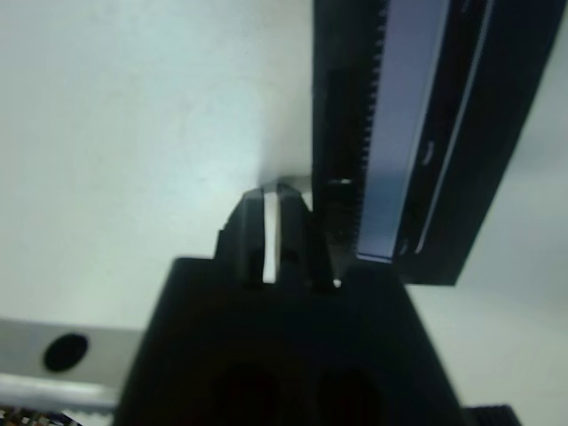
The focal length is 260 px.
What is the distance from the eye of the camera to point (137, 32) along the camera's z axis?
0.092 m

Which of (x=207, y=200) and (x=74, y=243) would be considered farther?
(x=74, y=243)

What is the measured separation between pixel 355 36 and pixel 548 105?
0.072 metres

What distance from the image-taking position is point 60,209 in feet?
0.493

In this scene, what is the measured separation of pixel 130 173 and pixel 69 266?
0.358ft

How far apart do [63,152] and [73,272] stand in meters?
0.103

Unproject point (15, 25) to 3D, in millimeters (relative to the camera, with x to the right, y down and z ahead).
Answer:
(-99, -73, 95)

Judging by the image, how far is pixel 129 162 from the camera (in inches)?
4.90

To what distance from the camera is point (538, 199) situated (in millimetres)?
105

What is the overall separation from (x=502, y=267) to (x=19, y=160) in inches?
9.95

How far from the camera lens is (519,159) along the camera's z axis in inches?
3.81

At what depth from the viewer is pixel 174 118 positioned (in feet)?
0.355

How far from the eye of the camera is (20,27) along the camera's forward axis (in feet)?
0.312

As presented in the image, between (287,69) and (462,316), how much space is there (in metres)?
0.168

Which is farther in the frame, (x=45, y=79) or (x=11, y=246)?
(x=11, y=246)

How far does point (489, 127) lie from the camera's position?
83 millimetres

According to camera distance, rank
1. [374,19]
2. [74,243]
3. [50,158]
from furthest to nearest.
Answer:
[74,243] > [50,158] > [374,19]

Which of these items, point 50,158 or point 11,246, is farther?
point 11,246

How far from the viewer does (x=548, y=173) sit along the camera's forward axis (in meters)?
0.098

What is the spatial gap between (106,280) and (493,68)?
0.232m

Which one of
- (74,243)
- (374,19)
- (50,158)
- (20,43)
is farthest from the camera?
(74,243)

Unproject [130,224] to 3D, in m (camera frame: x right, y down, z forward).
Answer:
(-0.080, 0.005, 0.150)

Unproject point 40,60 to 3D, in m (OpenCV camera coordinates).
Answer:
(-0.093, -0.062, 0.102)
